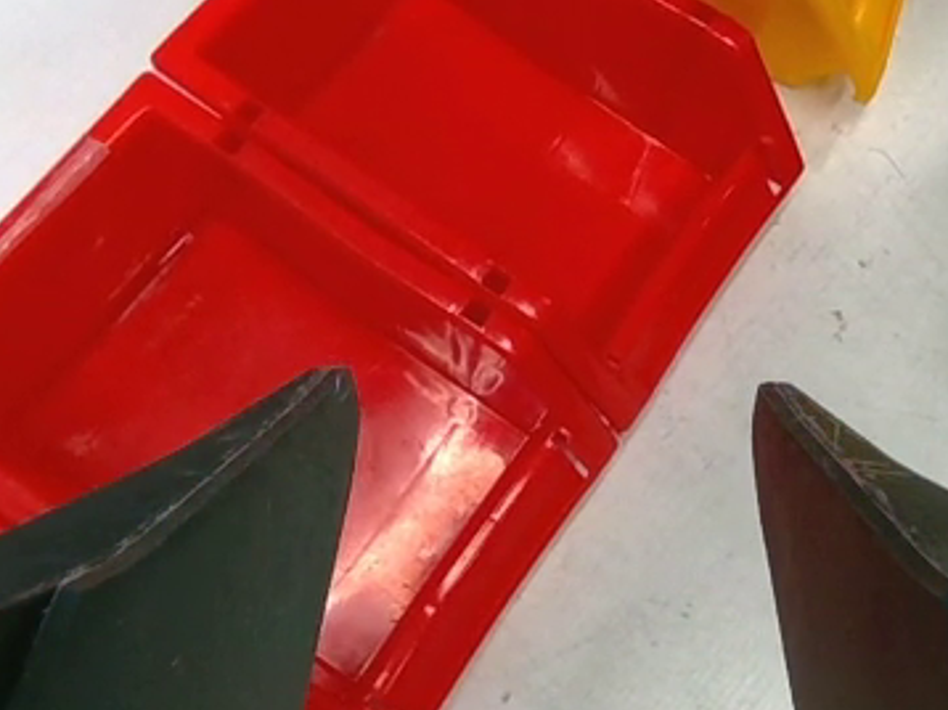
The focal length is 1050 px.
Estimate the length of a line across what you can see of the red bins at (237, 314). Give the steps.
Physical size ≈ 18.2 cm
Edge pixels: (41, 182), (560, 531)
Size in the image = √((560 − 41)² + (531 − 182)²) = 625 px
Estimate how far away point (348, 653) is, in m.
0.334
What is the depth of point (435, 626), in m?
0.300
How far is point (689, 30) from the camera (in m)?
0.336
